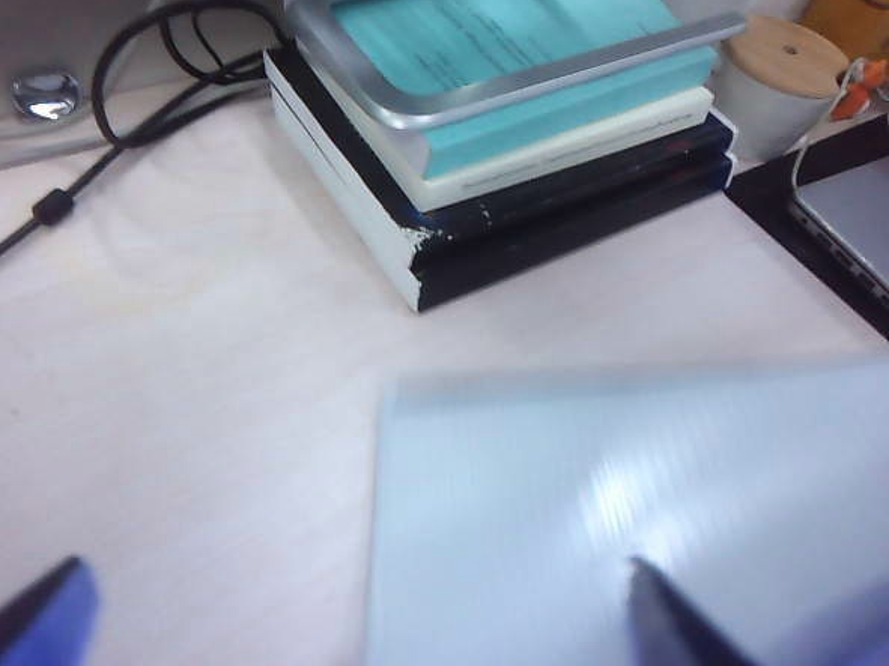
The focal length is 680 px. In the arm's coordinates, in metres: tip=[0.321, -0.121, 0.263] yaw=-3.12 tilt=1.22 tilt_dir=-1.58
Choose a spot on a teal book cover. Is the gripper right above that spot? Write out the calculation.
Teal book cover: at (506, 38)
Spot straight below the gripper: below the image
Gap right in the image: about 0.073 m
Gap up in the image: about 0.401 m
Image right, in the arm's axes = (cos(yaw), sin(yaw)) = (cos(-3.12), sin(-3.12)) = (-1.000, -0.022)
Image up, in the arm's axes = (-sin(yaw), cos(yaw)) = (0.022, -1.000)
Move = gap right * image right + gap up * image up = 0.073 * (-1.000, -0.022) + 0.401 * (0.022, -1.000) = (-0.064, -0.403) m
Goal = tip + move = (0.321, -0.121) + (-0.064, -0.403) = (0.257, -0.524) m
Length of the move = sqrt((-0.064)^2 + (-0.403)^2) = 0.408 m
Lined up (within 0.02 m)? 0.408 >= 0.02, so no
